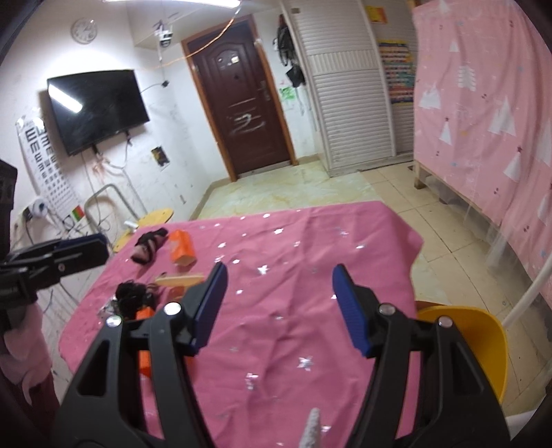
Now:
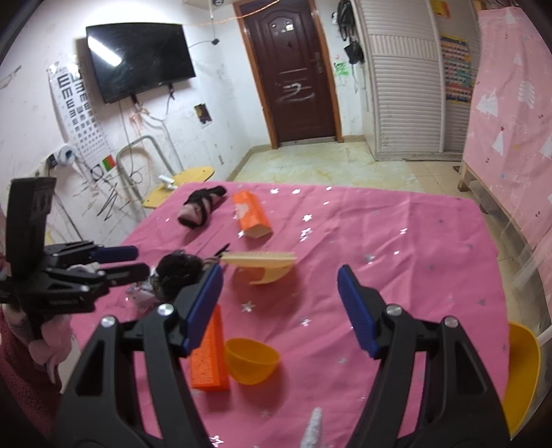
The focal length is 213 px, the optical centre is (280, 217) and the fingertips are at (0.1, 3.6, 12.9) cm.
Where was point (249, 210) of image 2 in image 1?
[179, 245]
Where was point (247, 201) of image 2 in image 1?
[179, 237]
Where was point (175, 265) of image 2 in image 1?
[125, 290]
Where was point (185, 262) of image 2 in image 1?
[132, 287]
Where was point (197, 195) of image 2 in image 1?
[144, 237]
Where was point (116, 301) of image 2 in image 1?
[92, 326]
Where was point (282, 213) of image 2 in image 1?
[205, 244]
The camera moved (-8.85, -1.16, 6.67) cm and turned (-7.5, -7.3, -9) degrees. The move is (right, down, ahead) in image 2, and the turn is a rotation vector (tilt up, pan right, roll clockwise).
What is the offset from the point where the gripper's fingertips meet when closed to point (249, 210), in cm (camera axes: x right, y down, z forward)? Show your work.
Match in image 1: (179, 245)
Lens distortion: too large to triangulate
Depth by eye ≈ 28.3 cm
Right of the camera = (x - centre x) × depth / focal length = (249 - 280) × 28.3 / 213 = -4.1 cm
Down from the camera = (y - centre y) × depth / focal length = (210 - 217) × 28.3 / 213 = -0.9 cm
From the fingertips = (right, down, depth) - fingertips = (-4.1, -0.9, 28.3) - (0.1, 3.6, 12.9) = (-4.2, -4.5, 15.4) cm
If I closed now, would that point be between the fingertips? no
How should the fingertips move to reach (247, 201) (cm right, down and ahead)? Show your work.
Match in image 1: (179, 237)
Lens distortion: too large to triangulate
Depth by eye ≈ 30.2 cm
Right of the camera ≈ -4.6 cm
Down from the camera ≈ -2.4 cm
From the fingertips = (right, down, depth) - fingertips = (-4.6, -2.4, 30.2) - (0.1, 3.6, 12.9) = (-4.7, -6.0, 17.3) cm
If I closed now, would that point be between the fingertips? no
